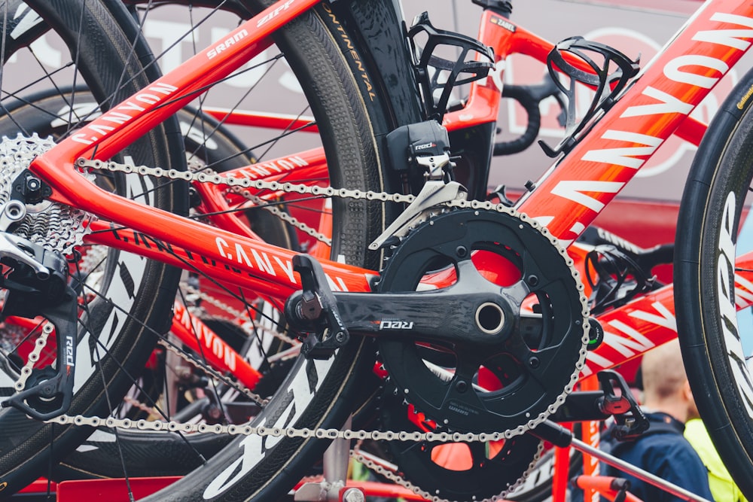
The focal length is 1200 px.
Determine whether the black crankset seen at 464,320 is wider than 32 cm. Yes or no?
No
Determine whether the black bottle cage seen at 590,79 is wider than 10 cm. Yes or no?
No
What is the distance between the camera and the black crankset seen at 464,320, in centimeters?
113.4
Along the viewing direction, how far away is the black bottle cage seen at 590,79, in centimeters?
128.8
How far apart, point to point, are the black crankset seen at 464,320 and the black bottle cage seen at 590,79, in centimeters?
32.7
